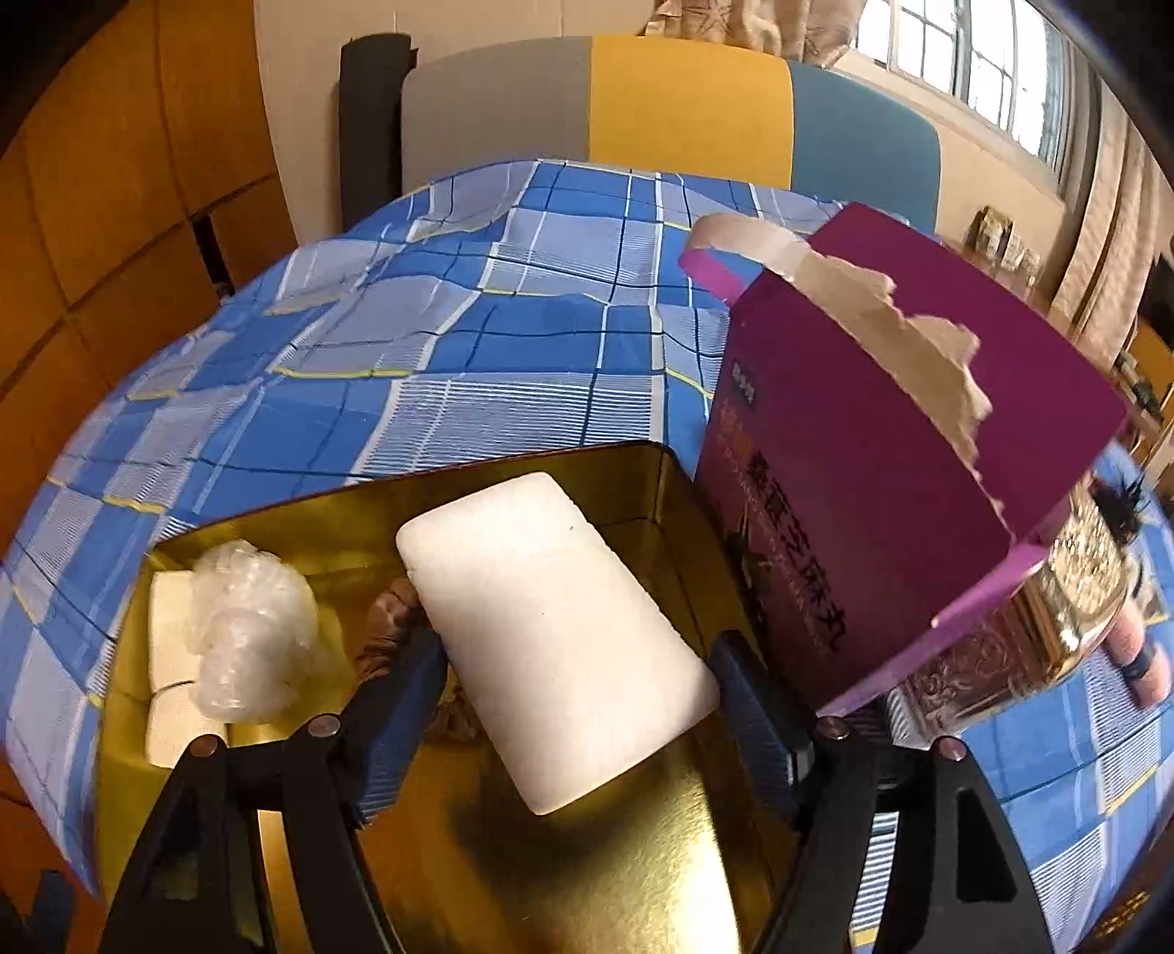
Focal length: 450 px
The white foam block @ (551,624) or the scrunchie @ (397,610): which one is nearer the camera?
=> I'd say the white foam block.
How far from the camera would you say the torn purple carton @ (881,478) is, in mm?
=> The depth is 74 mm.
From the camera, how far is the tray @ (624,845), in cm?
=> The depth is 13.0 cm.
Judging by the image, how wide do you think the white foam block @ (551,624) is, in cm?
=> Probably around 5.6 cm.
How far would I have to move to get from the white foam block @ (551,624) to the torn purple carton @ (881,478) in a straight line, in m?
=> 0.085 m or so.
